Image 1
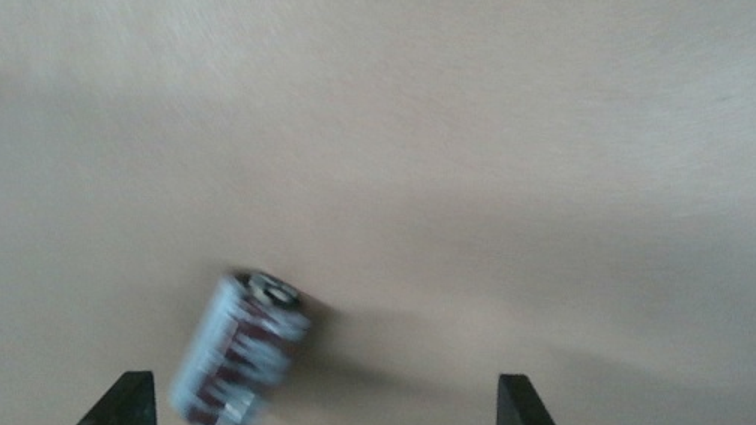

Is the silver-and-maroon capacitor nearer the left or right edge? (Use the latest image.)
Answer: left
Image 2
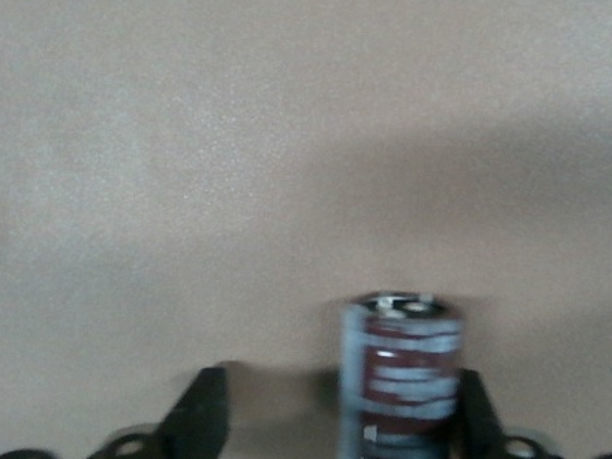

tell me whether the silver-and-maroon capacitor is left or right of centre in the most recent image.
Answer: right
